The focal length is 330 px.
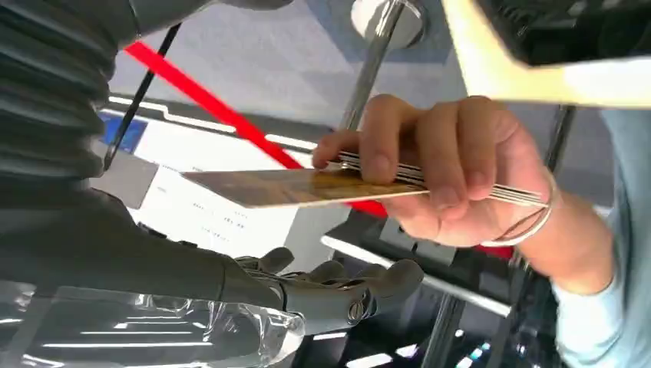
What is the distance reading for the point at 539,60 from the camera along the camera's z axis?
0.344m

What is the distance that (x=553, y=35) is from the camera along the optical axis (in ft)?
0.960

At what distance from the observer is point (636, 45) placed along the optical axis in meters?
0.285

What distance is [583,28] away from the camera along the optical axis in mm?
276

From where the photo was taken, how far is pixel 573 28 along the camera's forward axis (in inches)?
10.89

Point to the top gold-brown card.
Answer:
[292,188]

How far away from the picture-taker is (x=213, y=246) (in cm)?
341.5

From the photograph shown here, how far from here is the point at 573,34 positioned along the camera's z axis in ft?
0.936
